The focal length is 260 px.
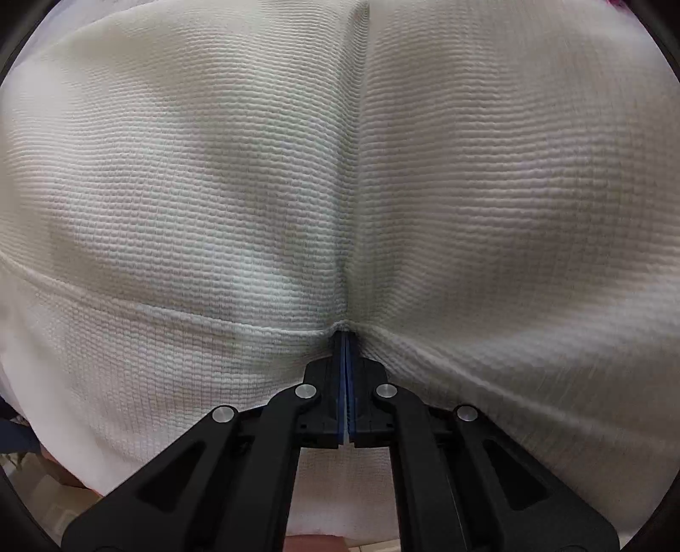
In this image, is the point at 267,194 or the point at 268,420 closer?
the point at 268,420

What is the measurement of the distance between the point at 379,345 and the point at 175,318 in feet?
0.26

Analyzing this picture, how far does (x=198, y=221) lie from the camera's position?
0.08 meters

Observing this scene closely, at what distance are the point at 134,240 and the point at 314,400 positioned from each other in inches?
3.15

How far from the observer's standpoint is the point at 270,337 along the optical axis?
0.10 meters

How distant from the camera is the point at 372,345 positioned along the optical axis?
10.4 cm

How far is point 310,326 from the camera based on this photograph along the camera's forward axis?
10.5 cm

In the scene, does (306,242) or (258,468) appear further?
(306,242)

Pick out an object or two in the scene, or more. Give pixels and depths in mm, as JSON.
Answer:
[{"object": "white waffle-knit garment", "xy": [212, 169], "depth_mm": 81}]

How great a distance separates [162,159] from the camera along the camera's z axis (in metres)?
0.07

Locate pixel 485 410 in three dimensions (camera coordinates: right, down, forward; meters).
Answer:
(0.045, 0.042, 0.065)

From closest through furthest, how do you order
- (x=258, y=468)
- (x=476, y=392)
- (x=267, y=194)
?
(x=258, y=468)
(x=476, y=392)
(x=267, y=194)

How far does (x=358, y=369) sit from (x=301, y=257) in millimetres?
47

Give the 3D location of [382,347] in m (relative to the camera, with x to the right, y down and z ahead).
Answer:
(0.016, 0.028, 0.100)

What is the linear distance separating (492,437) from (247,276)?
94 millimetres

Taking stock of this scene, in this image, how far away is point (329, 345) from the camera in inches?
4.40

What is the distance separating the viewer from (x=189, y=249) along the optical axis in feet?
0.26

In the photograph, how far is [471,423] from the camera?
57 millimetres
